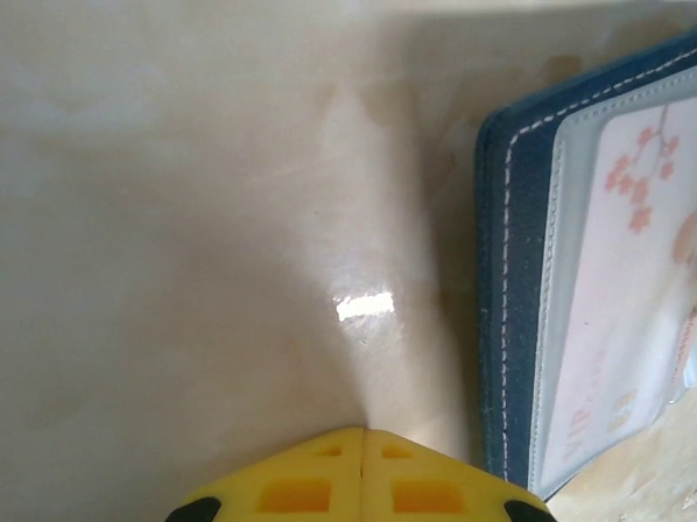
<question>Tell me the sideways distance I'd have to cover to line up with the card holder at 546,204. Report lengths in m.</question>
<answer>Maybe 0.027 m right.</answer>
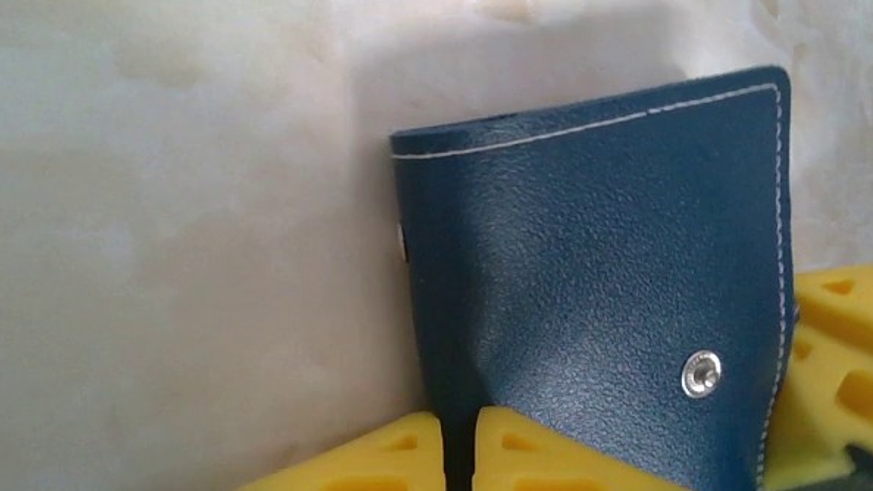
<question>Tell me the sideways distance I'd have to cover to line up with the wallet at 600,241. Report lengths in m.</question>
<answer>Maybe 0.022 m right.</answer>
